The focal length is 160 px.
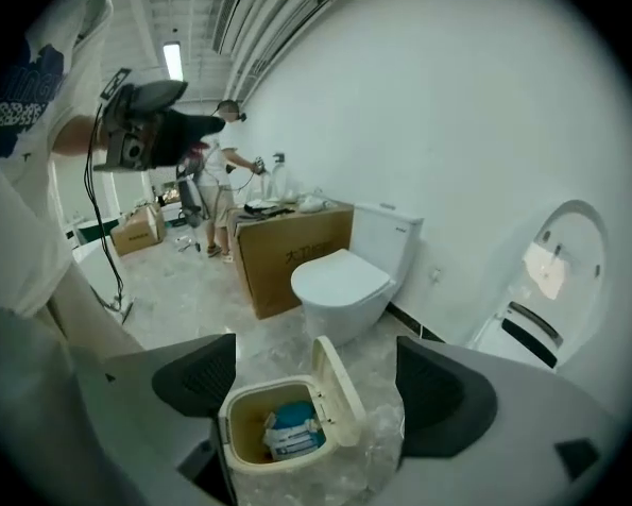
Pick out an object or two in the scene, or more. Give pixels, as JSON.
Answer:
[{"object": "bin", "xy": [248, 460]}]

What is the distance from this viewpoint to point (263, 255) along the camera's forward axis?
2.618ft

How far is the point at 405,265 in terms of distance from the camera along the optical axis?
73.7 centimetres

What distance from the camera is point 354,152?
39.47 inches

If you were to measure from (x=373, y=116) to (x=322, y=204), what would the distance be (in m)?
0.652

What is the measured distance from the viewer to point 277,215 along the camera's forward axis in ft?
2.768

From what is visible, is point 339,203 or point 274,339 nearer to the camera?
point 274,339

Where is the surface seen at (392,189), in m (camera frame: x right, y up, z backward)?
(0.442, 0.368, -0.854)

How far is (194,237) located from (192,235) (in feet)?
0.572

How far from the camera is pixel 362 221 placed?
33.00 inches

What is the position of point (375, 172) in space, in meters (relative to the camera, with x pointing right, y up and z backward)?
(0.371, 0.501, -0.918)

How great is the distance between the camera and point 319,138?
125.1 centimetres

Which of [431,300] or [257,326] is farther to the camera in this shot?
[257,326]

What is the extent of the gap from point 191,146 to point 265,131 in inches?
109.29

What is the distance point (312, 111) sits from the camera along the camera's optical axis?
1.207 meters

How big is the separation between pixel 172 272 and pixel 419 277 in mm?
2163

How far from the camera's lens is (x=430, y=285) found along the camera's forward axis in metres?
0.770

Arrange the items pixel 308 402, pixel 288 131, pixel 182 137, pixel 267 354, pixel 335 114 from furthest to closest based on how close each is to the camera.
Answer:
pixel 288 131 > pixel 335 114 > pixel 267 354 > pixel 308 402 > pixel 182 137
